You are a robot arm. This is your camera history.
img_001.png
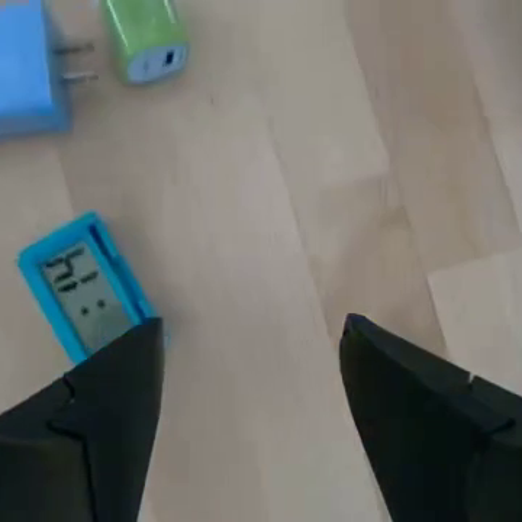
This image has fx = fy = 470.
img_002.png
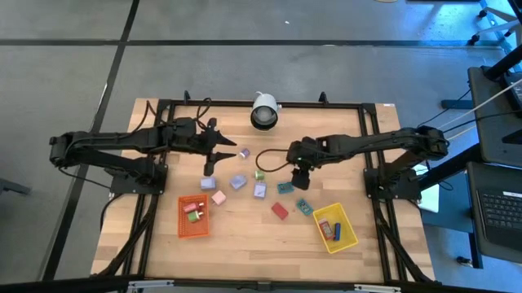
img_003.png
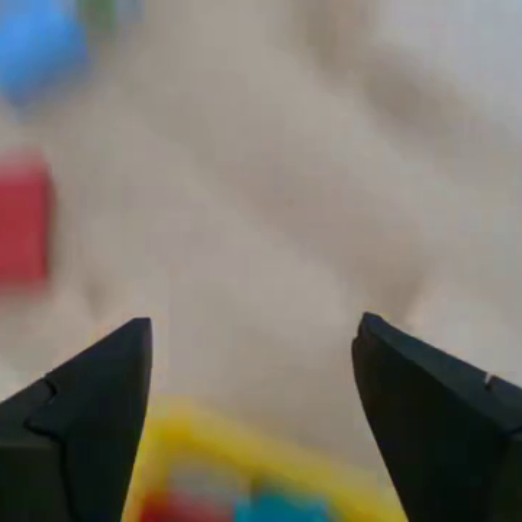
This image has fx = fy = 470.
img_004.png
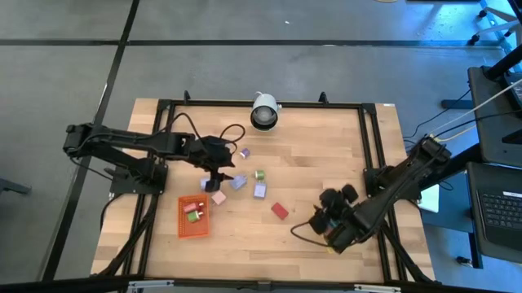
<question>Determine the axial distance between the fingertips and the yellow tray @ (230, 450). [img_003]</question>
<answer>7.0 cm</answer>
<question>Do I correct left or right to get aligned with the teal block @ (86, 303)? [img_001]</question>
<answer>Left</answer>
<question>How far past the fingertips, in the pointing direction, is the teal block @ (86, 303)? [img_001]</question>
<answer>7.8 cm</answer>
